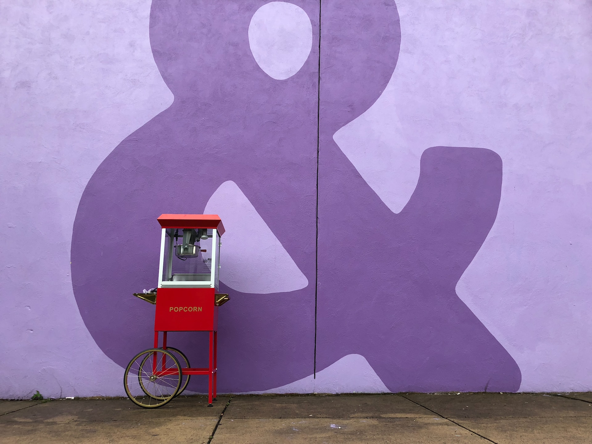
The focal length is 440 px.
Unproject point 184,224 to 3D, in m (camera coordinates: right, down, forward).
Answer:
(-1.04, 0.02, 4.14)

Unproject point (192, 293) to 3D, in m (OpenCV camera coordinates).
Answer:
(-0.96, 0.66, 4.11)

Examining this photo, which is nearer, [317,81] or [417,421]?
[417,421]

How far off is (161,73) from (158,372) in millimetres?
3244

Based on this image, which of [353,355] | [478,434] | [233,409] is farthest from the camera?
[353,355]

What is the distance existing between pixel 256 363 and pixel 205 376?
1.78 feet

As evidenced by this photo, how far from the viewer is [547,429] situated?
342cm

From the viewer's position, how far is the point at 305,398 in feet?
14.8

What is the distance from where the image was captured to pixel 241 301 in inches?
187

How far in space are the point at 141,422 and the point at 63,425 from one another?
1.97 feet

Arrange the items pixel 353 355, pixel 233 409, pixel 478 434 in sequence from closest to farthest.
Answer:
pixel 478 434
pixel 233 409
pixel 353 355

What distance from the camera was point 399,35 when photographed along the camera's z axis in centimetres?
527

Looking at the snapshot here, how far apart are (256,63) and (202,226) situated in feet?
7.15

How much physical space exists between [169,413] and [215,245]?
1.54m

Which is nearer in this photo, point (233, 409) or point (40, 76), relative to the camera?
point (233, 409)

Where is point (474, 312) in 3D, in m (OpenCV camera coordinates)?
(1.97, 1.00, 4.90)

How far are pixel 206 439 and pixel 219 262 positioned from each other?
1847 mm

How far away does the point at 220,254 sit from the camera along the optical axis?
4.77 metres

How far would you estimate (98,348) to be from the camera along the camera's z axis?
4.61 meters

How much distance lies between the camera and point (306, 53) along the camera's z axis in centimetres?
517

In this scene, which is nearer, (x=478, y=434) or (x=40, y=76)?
(x=478, y=434)

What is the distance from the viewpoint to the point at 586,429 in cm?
346

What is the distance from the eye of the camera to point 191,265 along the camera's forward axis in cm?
448
